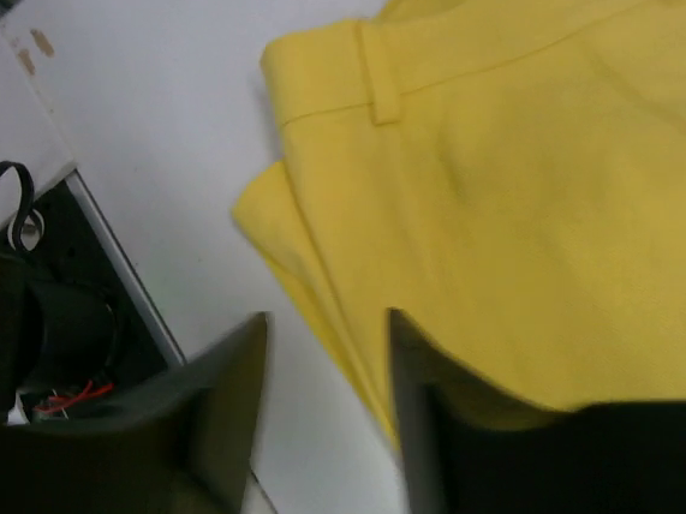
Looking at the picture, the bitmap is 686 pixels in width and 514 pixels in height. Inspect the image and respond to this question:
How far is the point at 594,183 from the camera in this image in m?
0.230

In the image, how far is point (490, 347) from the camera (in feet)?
0.753

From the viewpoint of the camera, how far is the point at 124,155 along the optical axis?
0.311m

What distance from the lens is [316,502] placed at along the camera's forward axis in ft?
0.815

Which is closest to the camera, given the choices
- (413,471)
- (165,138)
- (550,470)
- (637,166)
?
(550,470)

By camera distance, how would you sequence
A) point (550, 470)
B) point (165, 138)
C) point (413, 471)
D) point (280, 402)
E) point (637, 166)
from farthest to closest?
point (165, 138) > point (280, 402) > point (637, 166) > point (413, 471) > point (550, 470)

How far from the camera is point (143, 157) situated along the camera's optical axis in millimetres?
307

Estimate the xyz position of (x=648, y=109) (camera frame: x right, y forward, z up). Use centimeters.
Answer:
(15.0, 23.1, 7.2)

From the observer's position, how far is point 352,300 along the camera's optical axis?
0.247 m

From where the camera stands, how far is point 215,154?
29.5 cm

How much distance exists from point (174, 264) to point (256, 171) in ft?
0.249

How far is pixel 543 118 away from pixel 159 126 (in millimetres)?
232

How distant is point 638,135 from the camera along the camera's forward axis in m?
0.229

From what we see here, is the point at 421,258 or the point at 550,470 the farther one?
the point at 421,258

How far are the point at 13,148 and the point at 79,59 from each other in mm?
77

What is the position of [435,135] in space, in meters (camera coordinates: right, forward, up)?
(0.049, 0.253, 0.065)

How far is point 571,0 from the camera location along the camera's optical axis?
24.8 centimetres

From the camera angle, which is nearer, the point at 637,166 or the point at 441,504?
the point at 441,504

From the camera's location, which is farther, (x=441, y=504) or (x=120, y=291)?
(x=120, y=291)

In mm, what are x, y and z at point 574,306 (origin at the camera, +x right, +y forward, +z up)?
(109, 222, -24)

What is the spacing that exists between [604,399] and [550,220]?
0.086 metres

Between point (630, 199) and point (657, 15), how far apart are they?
0.329 ft

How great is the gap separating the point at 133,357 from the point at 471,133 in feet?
0.756
